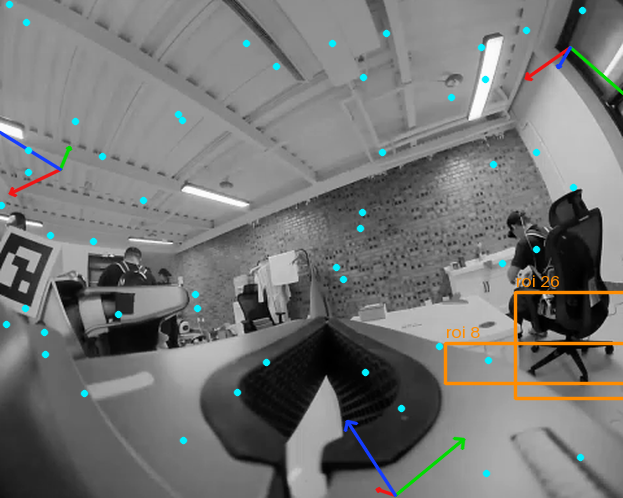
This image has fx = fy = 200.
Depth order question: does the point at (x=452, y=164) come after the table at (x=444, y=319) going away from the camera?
yes
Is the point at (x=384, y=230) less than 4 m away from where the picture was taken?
yes
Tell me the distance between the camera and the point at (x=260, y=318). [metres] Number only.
2.99
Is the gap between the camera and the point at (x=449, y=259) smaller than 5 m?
yes
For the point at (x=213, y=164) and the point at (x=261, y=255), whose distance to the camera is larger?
point at (x=261, y=255)
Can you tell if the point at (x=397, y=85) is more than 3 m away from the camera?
no
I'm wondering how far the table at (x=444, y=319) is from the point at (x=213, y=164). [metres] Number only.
3.15
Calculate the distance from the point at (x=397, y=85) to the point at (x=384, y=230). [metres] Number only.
1.91
